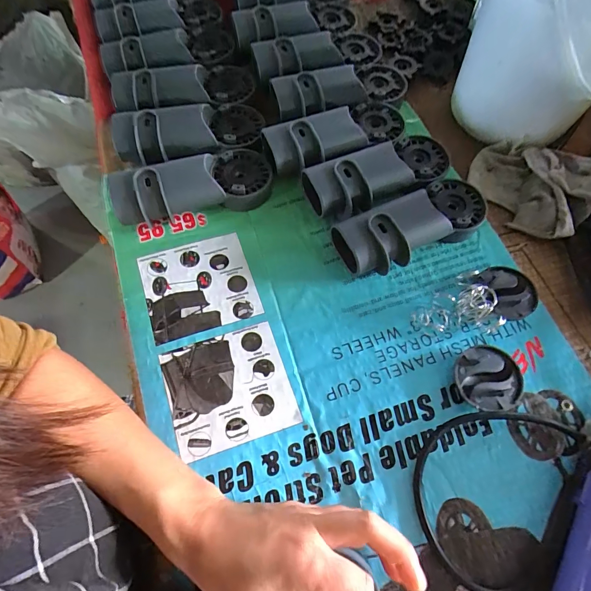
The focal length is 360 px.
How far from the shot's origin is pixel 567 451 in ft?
0.953

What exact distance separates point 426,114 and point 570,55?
0.153m

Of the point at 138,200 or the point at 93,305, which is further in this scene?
the point at 93,305

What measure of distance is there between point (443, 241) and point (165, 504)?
343 millimetres

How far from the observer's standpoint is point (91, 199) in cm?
104.3

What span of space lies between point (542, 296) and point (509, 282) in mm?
39

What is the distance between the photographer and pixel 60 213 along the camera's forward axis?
1220mm

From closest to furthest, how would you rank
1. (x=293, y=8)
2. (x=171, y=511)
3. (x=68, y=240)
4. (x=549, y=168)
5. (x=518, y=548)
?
1. (x=171, y=511)
2. (x=518, y=548)
3. (x=549, y=168)
4. (x=293, y=8)
5. (x=68, y=240)

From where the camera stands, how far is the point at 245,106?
455 mm

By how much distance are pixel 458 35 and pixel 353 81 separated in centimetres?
20.5

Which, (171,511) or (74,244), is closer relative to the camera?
(171,511)

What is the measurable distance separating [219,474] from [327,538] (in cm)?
10.9

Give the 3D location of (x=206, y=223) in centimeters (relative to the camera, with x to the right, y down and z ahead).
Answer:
(-9.7, -7.6, 39.5)

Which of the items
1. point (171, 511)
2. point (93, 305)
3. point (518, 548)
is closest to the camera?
point (171, 511)

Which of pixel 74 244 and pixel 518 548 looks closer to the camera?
pixel 518 548

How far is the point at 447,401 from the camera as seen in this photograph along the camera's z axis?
30.8 cm

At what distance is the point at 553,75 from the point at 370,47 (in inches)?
8.86

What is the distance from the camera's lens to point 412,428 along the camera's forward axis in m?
0.299

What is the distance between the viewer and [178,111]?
1.371 feet

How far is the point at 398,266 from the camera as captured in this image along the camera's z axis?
36.6cm

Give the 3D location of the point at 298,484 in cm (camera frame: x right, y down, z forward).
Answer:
(0.2, 15.5, 28.2)

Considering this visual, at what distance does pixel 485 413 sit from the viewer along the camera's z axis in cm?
28.8

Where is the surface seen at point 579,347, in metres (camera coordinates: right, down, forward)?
(0.268, 0.050, 0.336)
